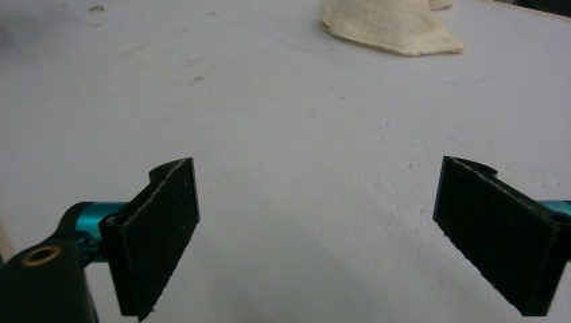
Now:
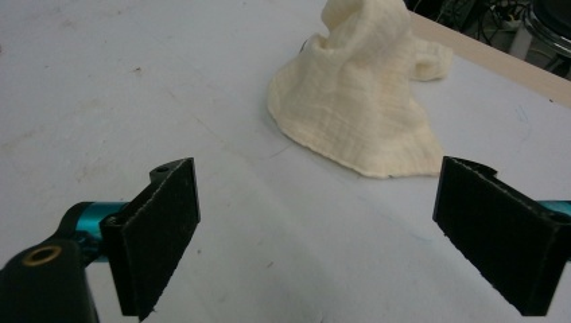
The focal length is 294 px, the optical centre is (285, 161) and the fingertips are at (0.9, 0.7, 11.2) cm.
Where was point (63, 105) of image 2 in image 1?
[161, 32]
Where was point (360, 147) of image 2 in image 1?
[397, 30]
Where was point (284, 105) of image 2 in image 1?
[337, 8]
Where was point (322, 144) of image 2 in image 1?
[367, 36]
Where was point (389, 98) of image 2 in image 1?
[414, 1]
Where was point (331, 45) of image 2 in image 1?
out of view
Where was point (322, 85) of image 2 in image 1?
out of view
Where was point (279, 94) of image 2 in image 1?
[330, 6]
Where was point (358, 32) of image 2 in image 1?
out of view
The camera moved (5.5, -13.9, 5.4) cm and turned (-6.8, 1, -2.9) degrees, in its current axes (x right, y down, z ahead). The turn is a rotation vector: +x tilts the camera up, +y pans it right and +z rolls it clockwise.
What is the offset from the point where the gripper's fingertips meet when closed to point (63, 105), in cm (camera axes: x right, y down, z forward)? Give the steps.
In image 1: (161, 32)
Lens distortion: small
With the camera's turn undone = (161, 32) rotated by (6.8, -1, 2.9) degrees = (155, -20)
Disparity in y = -20 − 105 = -125 px
Pixels from centre = -20 − 161 = -181 px
Depth = (focal length × move down − pixels from centre × move ahead) ÷ disparity = (294 × (-13.9) − (-181) × 5.4) ÷ (-125) = (-4086.6 − (-977.4)) ÷ (-125) = -3109.2 ÷ (-125) = 24.9 cm
Right of the camera ≈ -19.0 cm
Down from the camera ≈ -4.8 cm
From the fingertips = (right, down, depth) − fingertips = (-19.0, -4.8, 24.9) − (0.9, 0.7, 11.2) = (-19.9, -5.5, 13.7) cm
Between the fingers? no
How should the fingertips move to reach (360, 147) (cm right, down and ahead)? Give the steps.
In image 1: (397, 30)
Lens distortion: small
With the camera's turn undone = (397, 30) rotated by (6.8, -1, 2.9) degrees = (406, -7)
Disparity in y = -7 − 147 = -154 px
Pixels from centre = -7 − 161 = -168 px
Depth = (focal length × move down − pixels from centre × move ahead) ÷ disparity = (294 × (-13.9) − (-168) × 5.4) ÷ (-154) = (-4086.6 − (-907.2)) ÷ (-154) = -3179.4 ÷ (-154) = 20.6 cm
Right of the camera = (x − centre x) × depth ÷ focal length = (360 − 285) × 20.6 ÷ 294 = 5.3 cm
Down from the camera = (y − centre y) × depth ÷ focal length = (147 − 161) × 20.6 ÷ 294 = -1.0 cm
From the fingertips = (right, down, depth) − fingertips = (5.3, -1.0, 20.6) − (0.9, 0.7, 11.2) = (4.4, -1.7, 9.4) cm
Between the fingers? no
